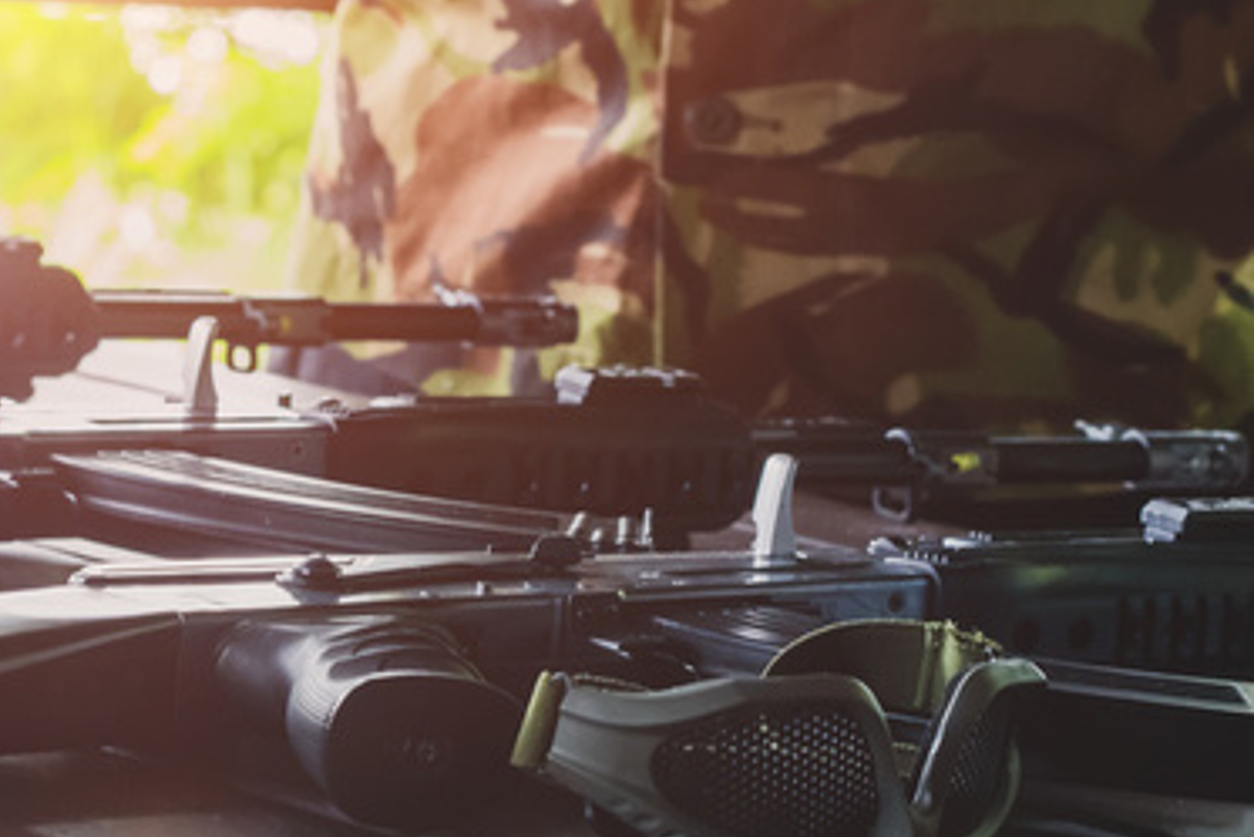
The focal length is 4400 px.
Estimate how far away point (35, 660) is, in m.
1.32
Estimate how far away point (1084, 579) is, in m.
1.56
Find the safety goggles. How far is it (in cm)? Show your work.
Position in the image: (801, 751)
Edge pixels: (519, 764), (1010, 737)
Size in the image = sqrt((1010 - 519)^2 + (764 - 737)^2) = 492 px
Physical size ≈ 13.7 cm
Depth = focal length * physical size / size in the image = 4400 * 13.7 / 492 = 122.5 cm
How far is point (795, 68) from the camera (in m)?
2.52
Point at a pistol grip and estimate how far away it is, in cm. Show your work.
Position in the image: (374, 714)
Edge pixels: (223, 647), (505, 771)
Size in the image = sqrt((505 - 223)^2 + (771 - 647)^2) = 308 px
Physical size ≈ 9.0 cm
Depth = focal length * physical size / size in the image = 4400 * 9.0 / 308 = 128.6 cm
